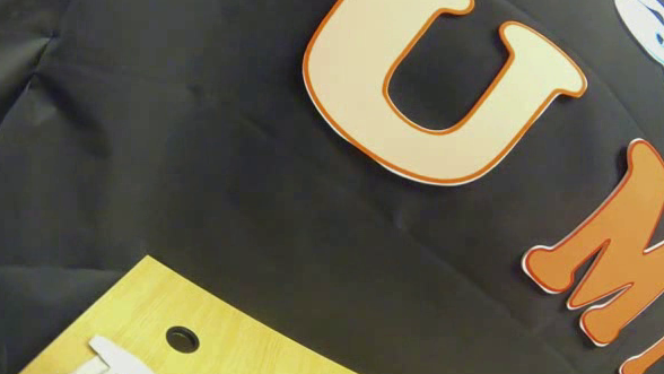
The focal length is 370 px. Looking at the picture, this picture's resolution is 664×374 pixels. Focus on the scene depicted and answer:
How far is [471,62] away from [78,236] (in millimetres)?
696

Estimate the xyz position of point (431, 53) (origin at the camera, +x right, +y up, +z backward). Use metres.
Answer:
(0.141, 0.201, -0.441)

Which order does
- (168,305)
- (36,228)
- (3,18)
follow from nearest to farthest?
(3,18) → (36,228) → (168,305)

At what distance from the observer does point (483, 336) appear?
0.597 meters

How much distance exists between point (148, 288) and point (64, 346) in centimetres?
23.4

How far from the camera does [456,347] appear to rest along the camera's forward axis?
619mm

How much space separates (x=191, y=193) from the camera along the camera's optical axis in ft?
1.861

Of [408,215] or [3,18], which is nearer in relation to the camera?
[3,18]

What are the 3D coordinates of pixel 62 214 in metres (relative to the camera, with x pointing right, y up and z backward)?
(-0.438, -0.035, -0.474)

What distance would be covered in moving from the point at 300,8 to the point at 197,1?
5.47 inches

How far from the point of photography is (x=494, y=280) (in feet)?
1.807

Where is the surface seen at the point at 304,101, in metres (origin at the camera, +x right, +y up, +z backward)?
(-0.033, 0.136, -0.491)

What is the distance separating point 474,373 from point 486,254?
34.0 centimetres

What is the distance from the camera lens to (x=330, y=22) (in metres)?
0.445

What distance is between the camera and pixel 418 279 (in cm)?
57.1

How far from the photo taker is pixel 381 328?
2.053 ft

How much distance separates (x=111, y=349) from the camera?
37.6 cm

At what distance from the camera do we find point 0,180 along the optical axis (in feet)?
1.220

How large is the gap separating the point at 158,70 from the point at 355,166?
1.036ft

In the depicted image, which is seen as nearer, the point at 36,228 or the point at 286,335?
the point at 36,228

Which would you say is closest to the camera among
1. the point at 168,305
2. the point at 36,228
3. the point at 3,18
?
the point at 3,18

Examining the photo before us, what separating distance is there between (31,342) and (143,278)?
1.051 feet

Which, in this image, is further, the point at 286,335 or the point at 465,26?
the point at 286,335
